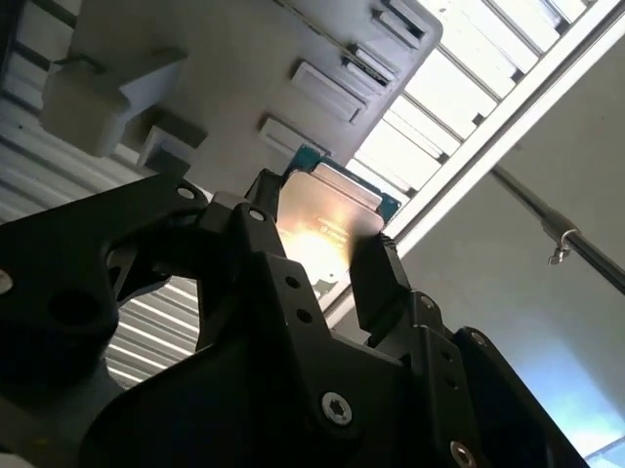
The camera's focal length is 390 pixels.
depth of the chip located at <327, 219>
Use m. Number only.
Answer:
0.142
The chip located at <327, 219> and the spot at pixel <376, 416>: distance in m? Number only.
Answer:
0.081
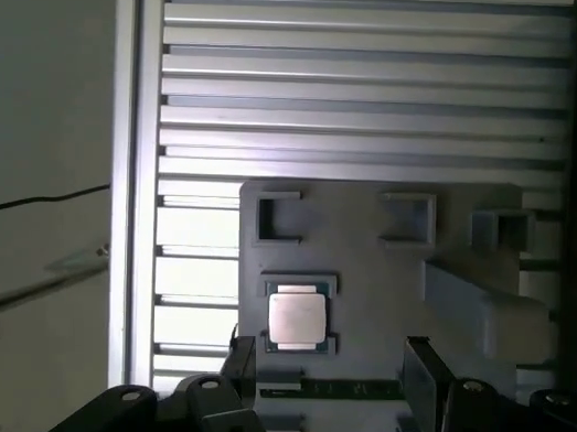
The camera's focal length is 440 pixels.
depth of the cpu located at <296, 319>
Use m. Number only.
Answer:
0.324
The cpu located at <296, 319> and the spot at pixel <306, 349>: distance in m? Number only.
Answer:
0.027
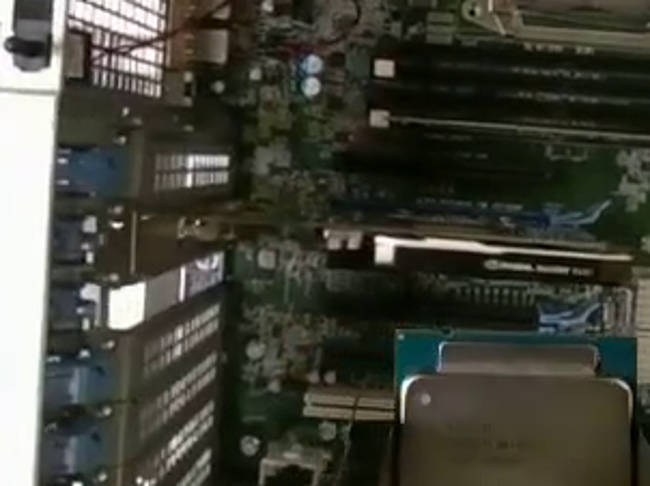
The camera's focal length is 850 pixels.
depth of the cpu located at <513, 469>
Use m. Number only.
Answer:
0.157
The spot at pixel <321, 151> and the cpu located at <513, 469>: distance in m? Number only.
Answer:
0.227
